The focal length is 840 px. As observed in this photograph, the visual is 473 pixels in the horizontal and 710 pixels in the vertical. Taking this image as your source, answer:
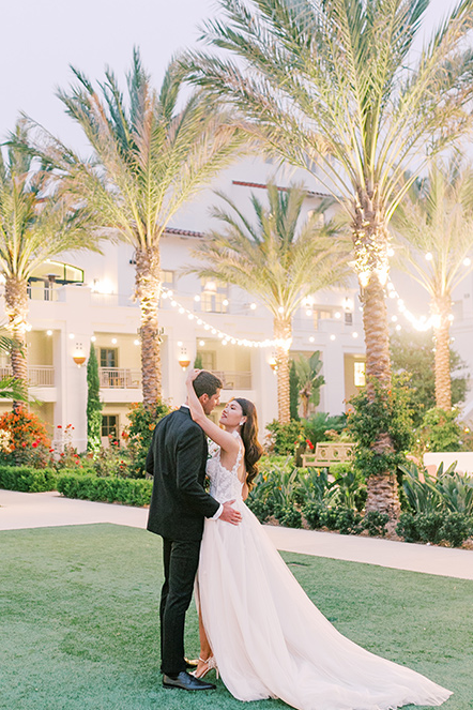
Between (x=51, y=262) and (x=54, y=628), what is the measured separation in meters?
32.4

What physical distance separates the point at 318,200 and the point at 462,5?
32462mm

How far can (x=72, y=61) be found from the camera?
17732 millimetres

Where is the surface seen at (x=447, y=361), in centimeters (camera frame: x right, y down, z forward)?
(597, 18, 2368)

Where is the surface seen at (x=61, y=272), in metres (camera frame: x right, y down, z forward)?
(-8.12, -3.82, 38.76)

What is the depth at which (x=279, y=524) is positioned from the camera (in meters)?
12.9

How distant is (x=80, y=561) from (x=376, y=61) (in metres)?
8.46

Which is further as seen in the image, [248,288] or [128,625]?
[248,288]

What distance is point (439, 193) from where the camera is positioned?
2307 cm

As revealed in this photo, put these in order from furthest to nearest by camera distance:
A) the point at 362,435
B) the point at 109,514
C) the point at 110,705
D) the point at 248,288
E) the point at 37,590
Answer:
the point at 248,288 > the point at 109,514 > the point at 362,435 > the point at 37,590 > the point at 110,705

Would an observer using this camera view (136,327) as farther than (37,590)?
Yes

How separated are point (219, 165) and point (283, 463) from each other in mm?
8085

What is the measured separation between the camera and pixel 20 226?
22777 millimetres

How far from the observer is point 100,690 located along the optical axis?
4828 mm

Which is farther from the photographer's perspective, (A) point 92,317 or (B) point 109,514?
(A) point 92,317

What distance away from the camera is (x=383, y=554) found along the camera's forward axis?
10.1m

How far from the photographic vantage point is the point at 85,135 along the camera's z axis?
18.2 metres

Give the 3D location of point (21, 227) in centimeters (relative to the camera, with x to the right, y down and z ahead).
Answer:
(-588, -349, 2287)

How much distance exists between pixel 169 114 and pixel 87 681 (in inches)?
576

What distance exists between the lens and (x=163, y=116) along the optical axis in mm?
17697

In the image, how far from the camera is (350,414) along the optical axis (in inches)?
499

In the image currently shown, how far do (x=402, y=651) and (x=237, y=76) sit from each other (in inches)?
423

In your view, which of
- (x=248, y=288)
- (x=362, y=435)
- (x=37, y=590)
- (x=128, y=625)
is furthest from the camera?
(x=248, y=288)
